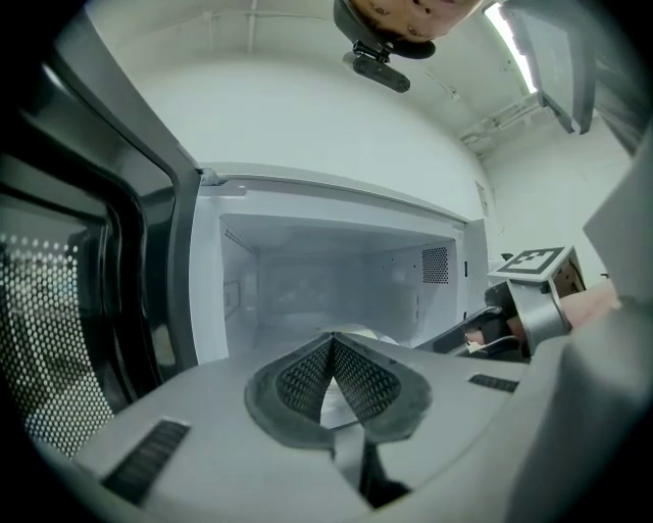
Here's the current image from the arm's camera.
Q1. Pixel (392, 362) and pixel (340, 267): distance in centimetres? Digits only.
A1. 34.9

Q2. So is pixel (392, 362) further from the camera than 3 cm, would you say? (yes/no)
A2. Yes

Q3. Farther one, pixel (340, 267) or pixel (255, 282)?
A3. pixel (340, 267)

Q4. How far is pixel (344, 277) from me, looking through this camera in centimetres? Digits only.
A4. 41.1

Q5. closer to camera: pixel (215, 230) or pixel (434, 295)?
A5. pixel (215, 230)

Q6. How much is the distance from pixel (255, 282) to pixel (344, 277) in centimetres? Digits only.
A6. 22.4

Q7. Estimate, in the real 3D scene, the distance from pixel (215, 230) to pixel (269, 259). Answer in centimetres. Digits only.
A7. 26.1

